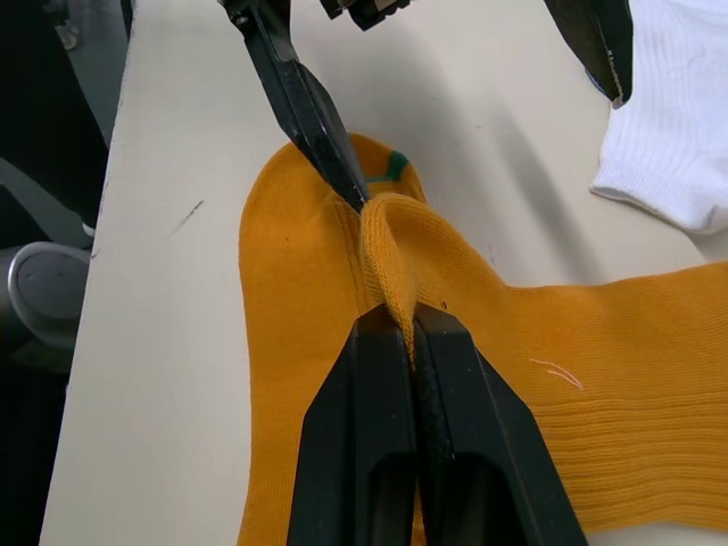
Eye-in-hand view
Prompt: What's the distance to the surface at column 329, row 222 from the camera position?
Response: Approx. 6.9 inches.

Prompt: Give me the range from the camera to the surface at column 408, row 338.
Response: Approx. 3.1 inches.

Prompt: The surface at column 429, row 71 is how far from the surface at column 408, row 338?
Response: Approx. 8.1 inches.

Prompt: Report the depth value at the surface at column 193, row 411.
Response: Approx. 6.0 inches.

